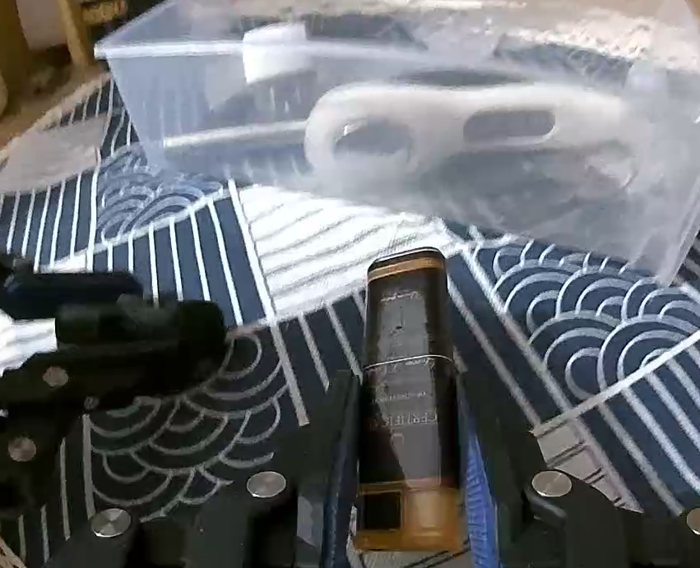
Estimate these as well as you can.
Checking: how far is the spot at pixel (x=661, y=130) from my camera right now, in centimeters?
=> 12.5 cm
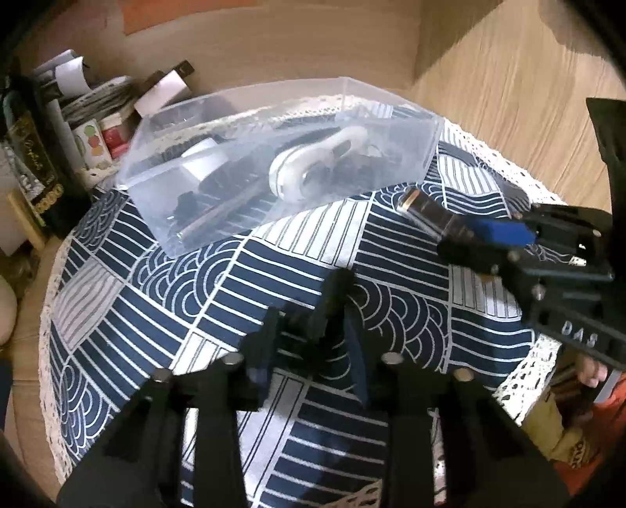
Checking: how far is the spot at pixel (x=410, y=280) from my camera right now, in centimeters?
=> 15.2 cm
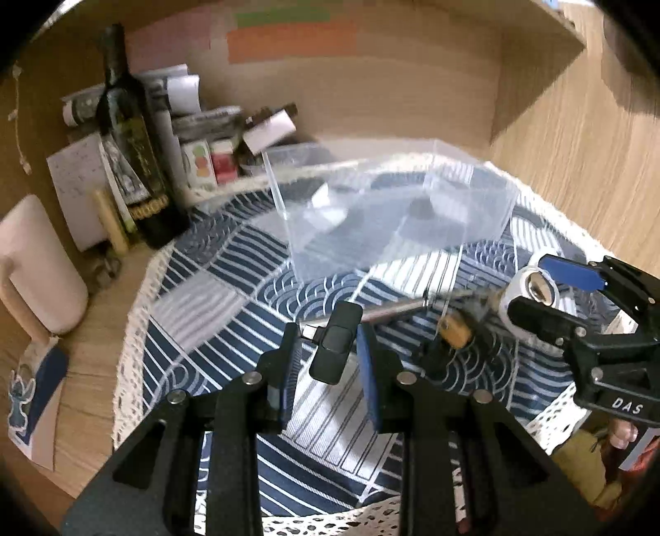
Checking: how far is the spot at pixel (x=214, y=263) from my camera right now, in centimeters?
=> 23.4 cm
